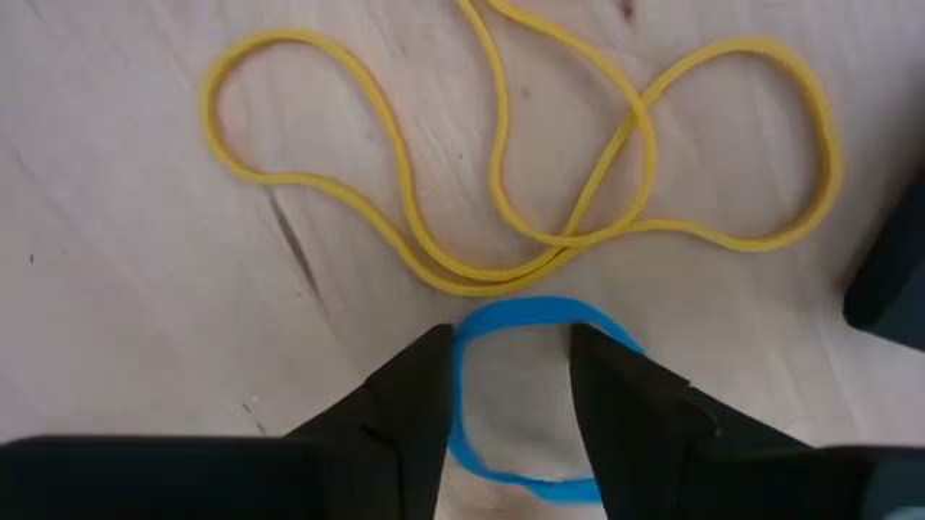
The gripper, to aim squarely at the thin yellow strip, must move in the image up.
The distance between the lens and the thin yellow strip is 11 cm.
